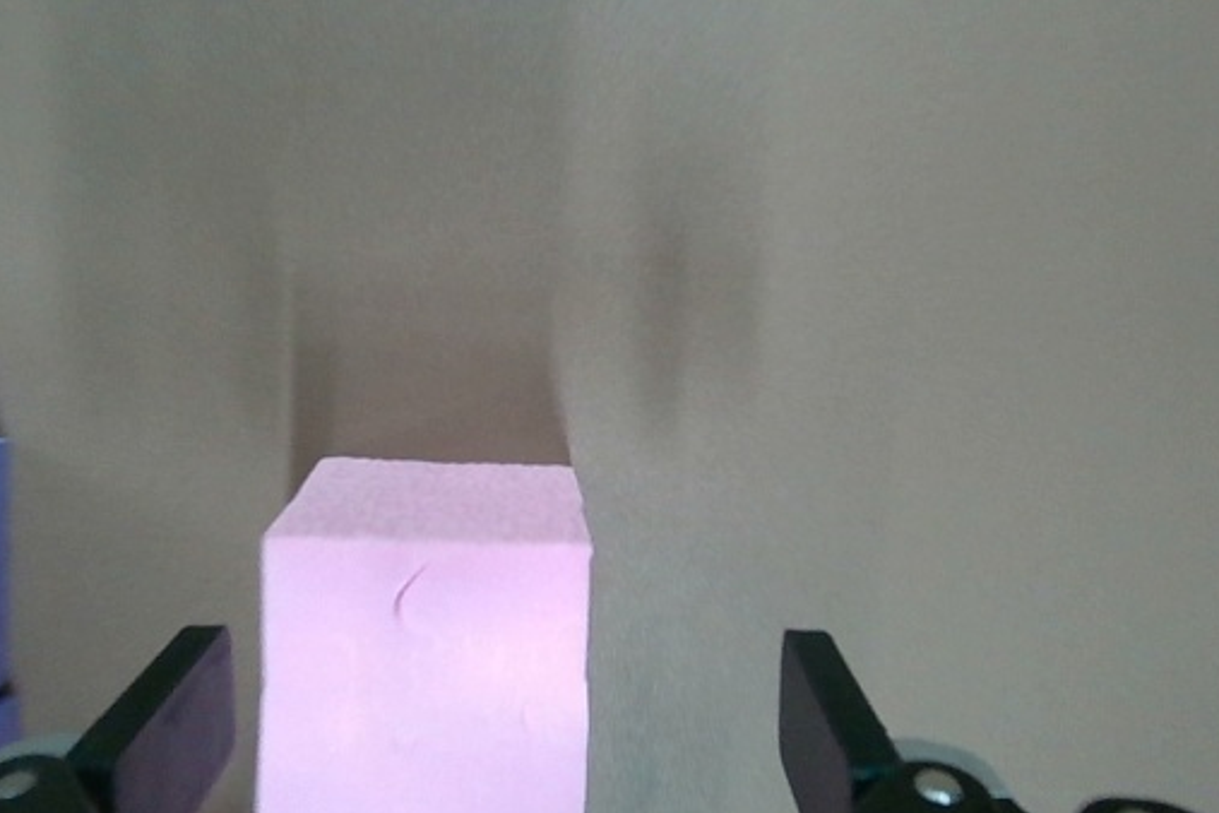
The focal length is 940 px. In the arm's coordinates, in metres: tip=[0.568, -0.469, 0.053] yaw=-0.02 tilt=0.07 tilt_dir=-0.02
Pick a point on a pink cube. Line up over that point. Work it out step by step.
Pink cube: pixel (426, 669)
Going straight down, the gripper lands at: (506, 682)
Offset right in the image ~ -0.012 m
Offset up in the image ~ 0.008 m
Image right, in the arm's axes = (cos(yaw), sin(yaw)) = (cos(-0.02), sin(-0.02)) = (1.000, -0.020)
Image up, in the arm's axes = (-sin(yaw), cos(yaw)) = (0.020, 1.000)
Move = offset right * image right + offset up * image up = -0.012 * (1.000, -0.020) + 0.008 * (0.020, 1.000) = (-0.012, 0.008) m
New position = tip + move = (0.568, -0.469) + (-0.012, 0.008) = (0.556, -0.461) m
Length of the move = sqrt((-0.012)**2 + 0.008**2) = 0.014 m
Lined up before moving (within 0.02 m)? 0.014 < 0.02, so yes
